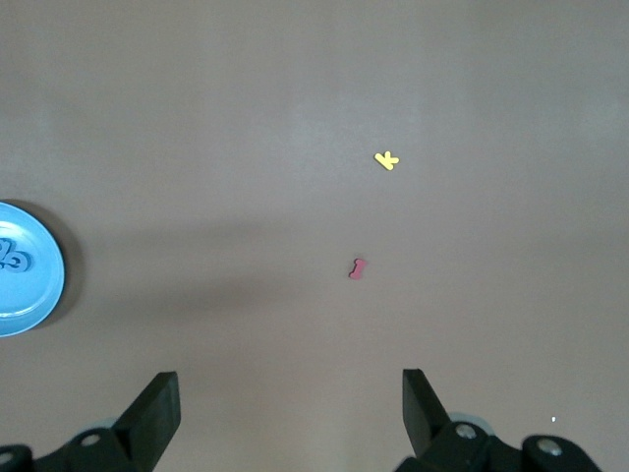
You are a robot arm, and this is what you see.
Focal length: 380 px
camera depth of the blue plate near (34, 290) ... 56 cm
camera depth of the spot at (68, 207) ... 55 cm
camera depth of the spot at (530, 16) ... 57 cm
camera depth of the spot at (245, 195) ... 57 cm
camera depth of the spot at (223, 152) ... 56 cm
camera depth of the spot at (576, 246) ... 64 cm
